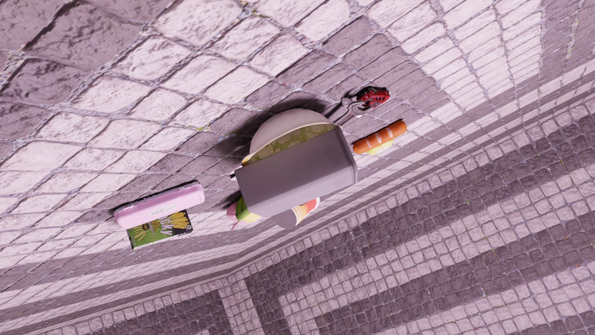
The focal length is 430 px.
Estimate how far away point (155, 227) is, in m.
1.044
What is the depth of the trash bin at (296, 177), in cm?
88.5
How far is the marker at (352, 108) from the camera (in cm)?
92.9
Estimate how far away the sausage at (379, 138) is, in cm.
122.8
